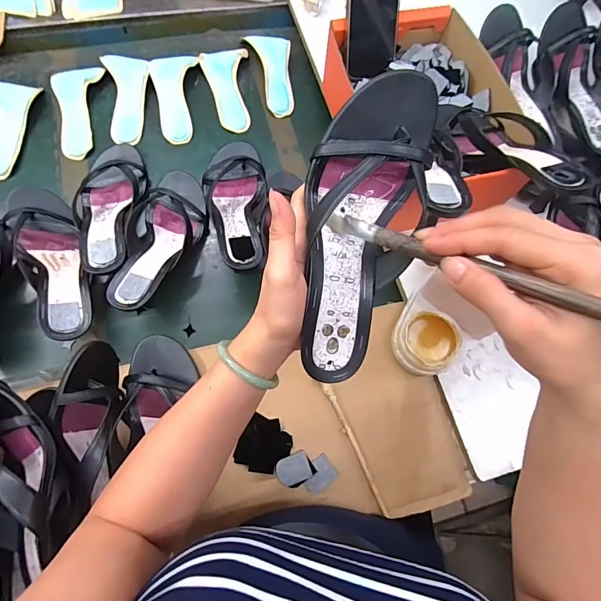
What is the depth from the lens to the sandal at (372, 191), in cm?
30.4
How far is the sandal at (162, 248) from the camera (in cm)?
53.7
